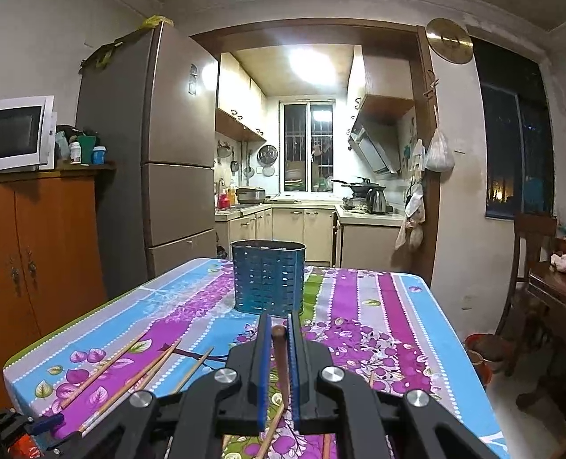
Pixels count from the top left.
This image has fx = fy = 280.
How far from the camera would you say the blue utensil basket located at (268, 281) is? 537 millimeters.
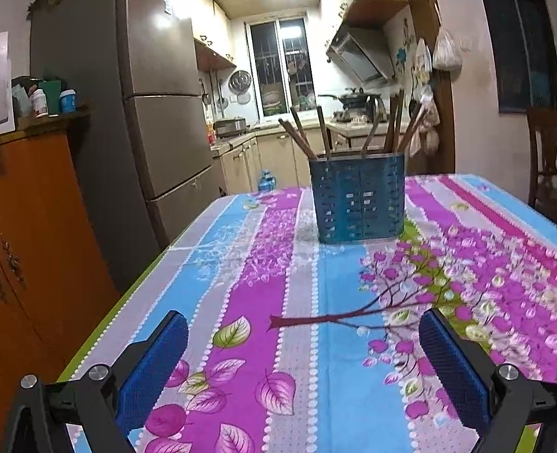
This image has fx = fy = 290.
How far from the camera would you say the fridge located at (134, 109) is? 804 millimeters.
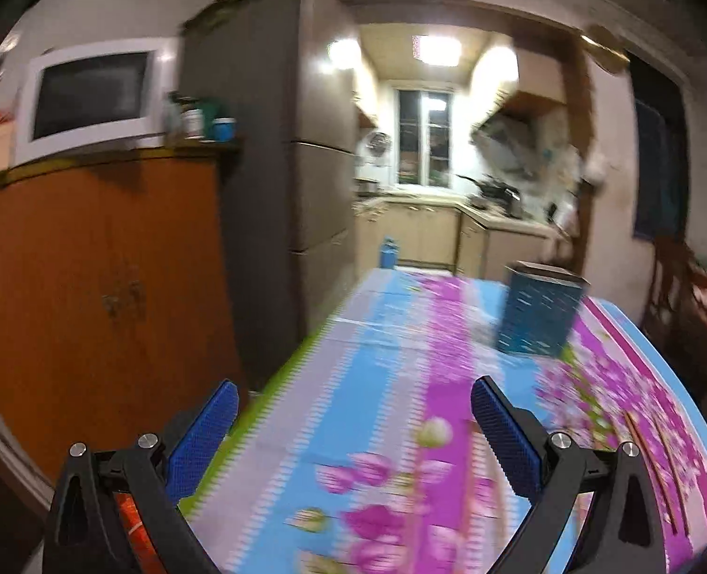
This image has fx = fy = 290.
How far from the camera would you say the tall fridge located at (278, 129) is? 799 millimeters.
